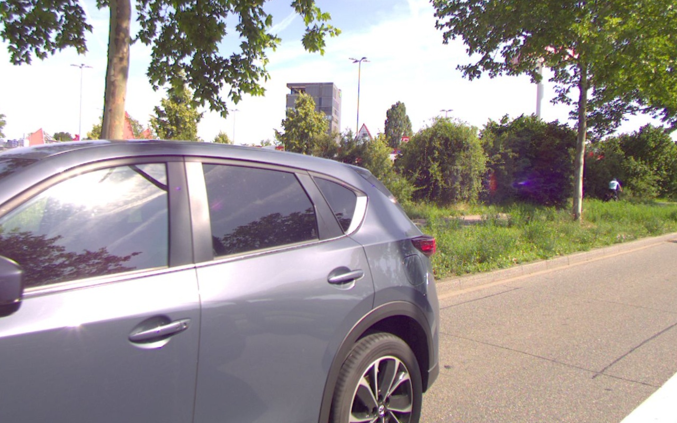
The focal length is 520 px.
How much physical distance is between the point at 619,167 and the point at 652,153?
35.7 ft

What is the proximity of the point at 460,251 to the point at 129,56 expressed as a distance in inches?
230

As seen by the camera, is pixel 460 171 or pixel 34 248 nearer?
pixel 34 248

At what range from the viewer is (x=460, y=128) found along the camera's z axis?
24031mm

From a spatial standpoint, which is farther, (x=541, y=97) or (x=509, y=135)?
(x=541, y=97)

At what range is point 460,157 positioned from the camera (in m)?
23.5

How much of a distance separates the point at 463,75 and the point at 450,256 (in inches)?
380

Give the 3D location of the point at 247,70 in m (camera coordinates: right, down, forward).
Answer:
(-1.40, -2.07, 7.79)

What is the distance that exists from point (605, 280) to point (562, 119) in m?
24.3

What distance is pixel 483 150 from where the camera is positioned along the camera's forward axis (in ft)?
89.0

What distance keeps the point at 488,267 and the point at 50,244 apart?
278 inches

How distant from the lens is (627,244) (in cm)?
1331

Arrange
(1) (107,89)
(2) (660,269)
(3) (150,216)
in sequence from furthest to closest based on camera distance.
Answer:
1. (2) (660,269)
2. (1) (107,89)
3. (3) (150,216)

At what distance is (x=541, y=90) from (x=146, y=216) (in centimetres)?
8328

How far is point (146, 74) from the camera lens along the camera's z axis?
920 centimetres

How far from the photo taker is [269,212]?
10.3 ft

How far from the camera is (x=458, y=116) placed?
75.6 feet

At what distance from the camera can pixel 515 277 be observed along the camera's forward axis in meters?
8.90

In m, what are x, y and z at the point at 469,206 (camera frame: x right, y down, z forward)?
(6.06, -0.27, 25.52)

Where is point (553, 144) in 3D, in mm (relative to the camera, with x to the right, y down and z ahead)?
(11276, -3446, 29110)

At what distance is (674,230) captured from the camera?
16864 millimetres

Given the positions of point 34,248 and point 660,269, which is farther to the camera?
point 660,269

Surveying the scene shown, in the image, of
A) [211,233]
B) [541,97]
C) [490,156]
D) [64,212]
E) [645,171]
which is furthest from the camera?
[541,97]
